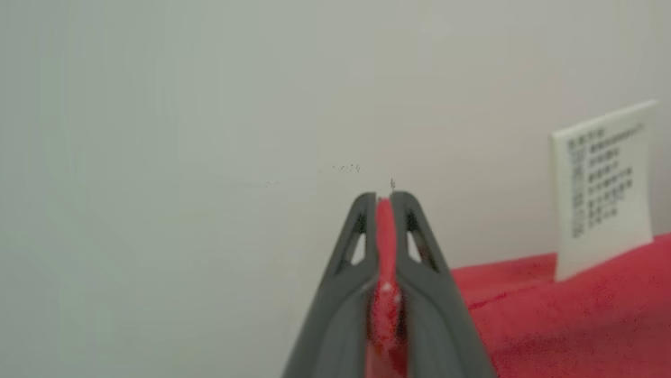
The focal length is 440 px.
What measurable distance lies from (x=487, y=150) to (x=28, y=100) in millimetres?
309

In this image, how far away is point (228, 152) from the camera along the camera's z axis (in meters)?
0.307

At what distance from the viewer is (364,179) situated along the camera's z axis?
32.6cm

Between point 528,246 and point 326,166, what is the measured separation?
0.193 metres

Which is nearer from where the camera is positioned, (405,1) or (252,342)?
(405,1)

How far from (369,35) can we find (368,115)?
0.178ft

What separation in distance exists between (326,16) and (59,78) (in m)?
0.167

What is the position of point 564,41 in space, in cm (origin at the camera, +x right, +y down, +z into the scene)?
(16.7, -10.8, 30.1)

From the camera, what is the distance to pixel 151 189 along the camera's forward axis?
0.311m

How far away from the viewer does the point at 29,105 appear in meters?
0.280

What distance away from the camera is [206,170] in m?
0.310

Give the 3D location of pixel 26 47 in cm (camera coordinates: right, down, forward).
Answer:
(-18.1, -8.4, 26.7)

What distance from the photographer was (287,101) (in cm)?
29.7

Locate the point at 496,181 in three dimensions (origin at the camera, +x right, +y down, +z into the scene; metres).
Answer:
(0.129, -0.006, 0.341)

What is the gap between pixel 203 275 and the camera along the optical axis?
341 millimetres

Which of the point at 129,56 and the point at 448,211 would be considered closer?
the point at 129,56

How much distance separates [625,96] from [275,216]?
28.8 cm

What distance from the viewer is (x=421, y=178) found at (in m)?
0.332

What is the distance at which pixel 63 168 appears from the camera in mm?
298
